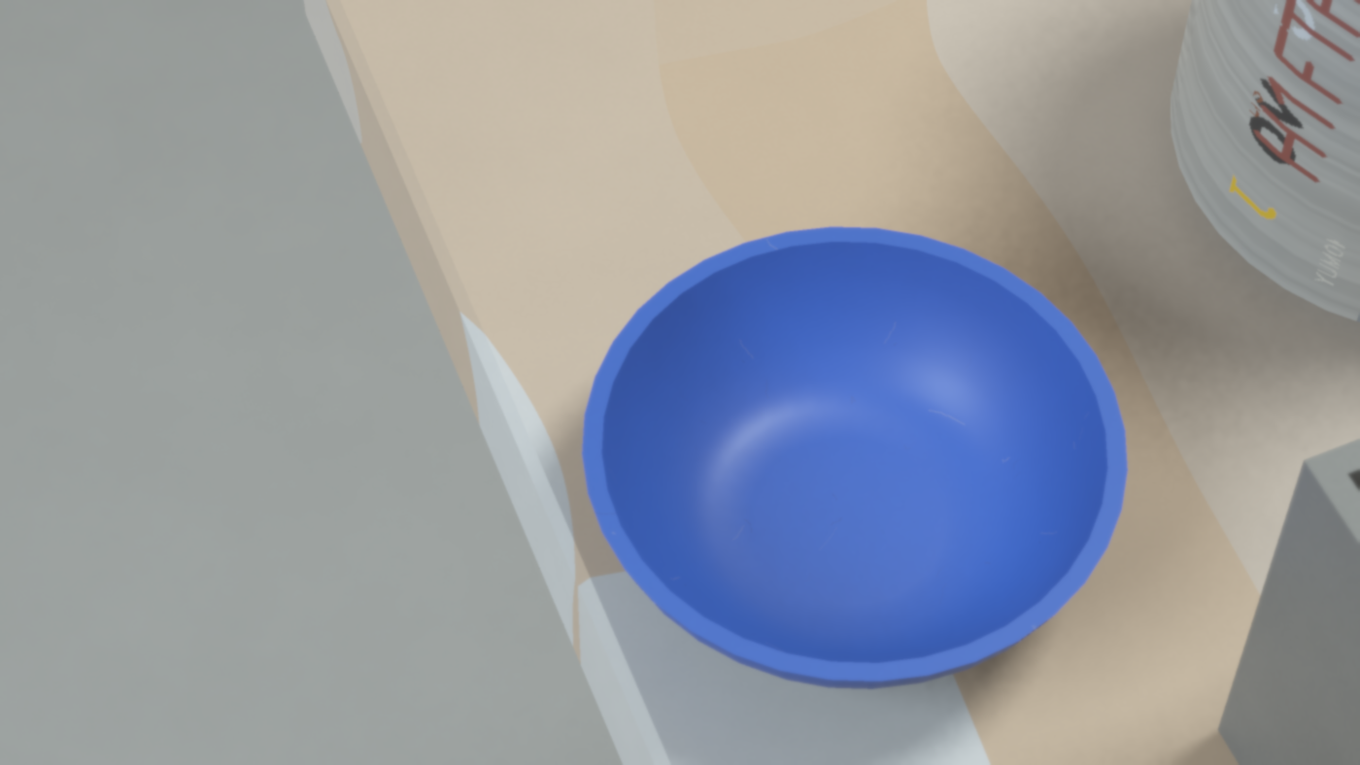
<question>Which is nearest the camera out of the spot at pixel 362,163 and the spot at pixel 1032,638?</question>
<answer>spot at pixel 1032,638</answer>
<question>Depth of the bowl at 854,456 from the viewer in centimeters? Digits only.</question>
<answer>48</answer>
<question>If I drew a straight line from the spot at pixel 1328,156 to the bowl at 854,456, how long would it be in centimeters? Digits only.</question>
<answer>9</answer>
<question>What depth would a depth sensor at the camera report for the spot at pixel 328,681 in centimeters? Digits only.</question>
<answer>130</answer>
<question>Can you tell how much farther the camera is from the spot at pixel 223,40 than from the spot at pixel 1182,15 in centimeters? Digits only.</question>
<answer>97</answer>
<question>Distance, the spot at pixel 223,40 to the spot at pixel 788,394 in centimeters? Digits only.</question>
<answer>107</answer>
<question>How far is the spot at pixel 1182,15 to the spot at pixel 328,681 in centimeters? Digits only.</question>
<answer>82</answer>
